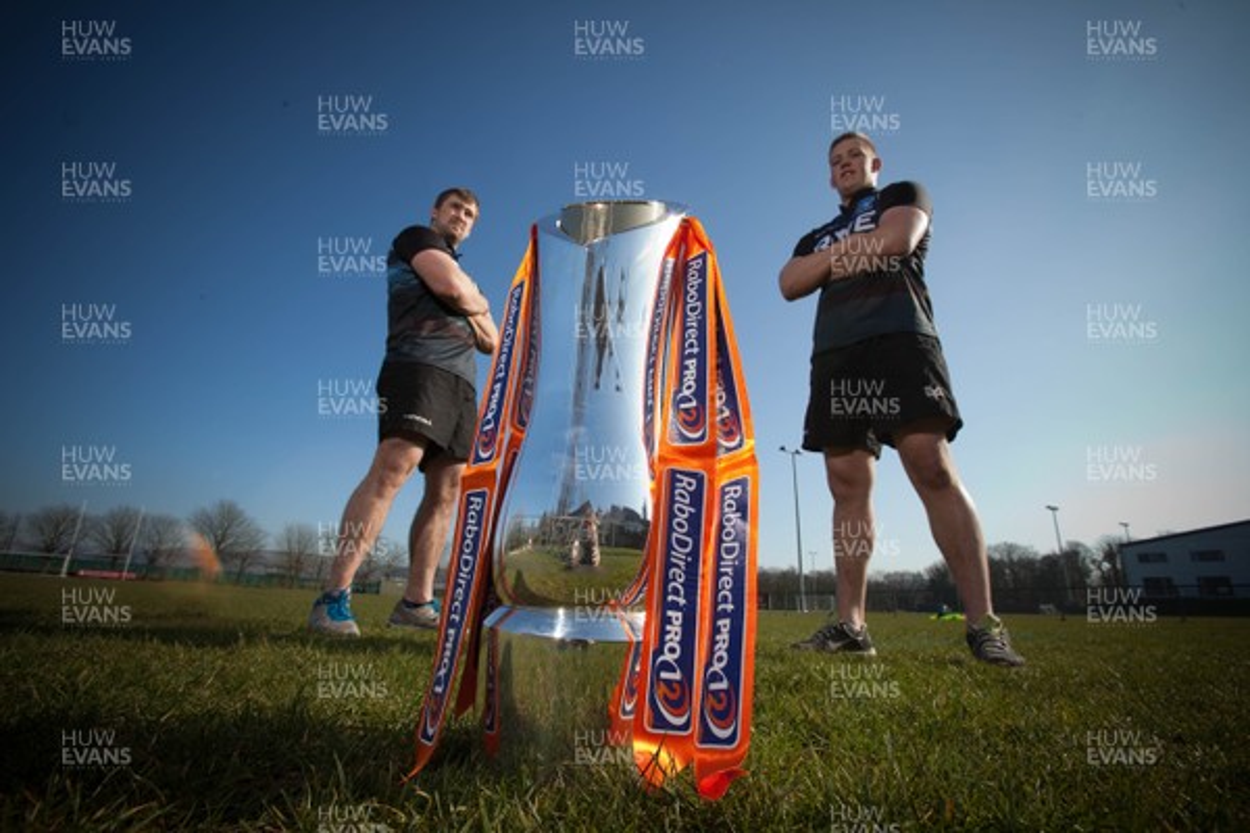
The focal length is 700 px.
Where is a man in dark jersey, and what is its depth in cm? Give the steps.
Position in the image: (884, 392)
Edges: (846, 134), (980, 659)
Apparent size = √((980 − 846)² + (659 − 134)²) = 542 px
Real size ≈ 185.2 cm
Depth = focal length × real size / apparent size = 700 × 185.2 / 542 = 239.2 cm
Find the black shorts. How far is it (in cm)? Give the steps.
Position in the image: (878, 392)
Edges: (807, 415), (948, 371)
Apparent size = √((948 − 807)² + (415 − 371)²) = 148 px
Real size ≈ 50.6 cm
Depth = focal length × real size / apparent size = 700 × 50.6 / 148 = 239.3 cm
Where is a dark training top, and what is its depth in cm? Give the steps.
Position in the image: (878, 278)
Edges: (861, 340), (888, 186)
Apparent size = √((888 − 861)² + (340 − 186)²) = 156 px
Real size ≈ 54.7 cm
Depth = focal length × real size / apparent size = 700 × 54.7 / 156 = 245.4 cm
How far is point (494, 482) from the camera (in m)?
1.258
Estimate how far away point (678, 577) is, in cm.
116.1
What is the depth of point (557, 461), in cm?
120.5
